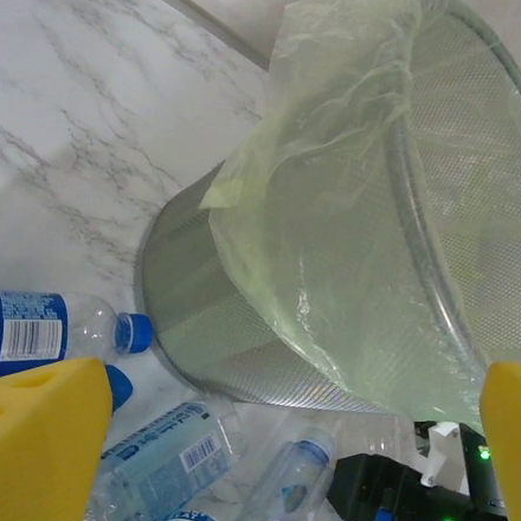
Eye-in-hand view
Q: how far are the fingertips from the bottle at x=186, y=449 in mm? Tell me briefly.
My estimate: 272 mm.
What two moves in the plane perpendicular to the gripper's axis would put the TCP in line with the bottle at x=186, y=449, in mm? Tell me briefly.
Go 78 mm left and 219 mm down.
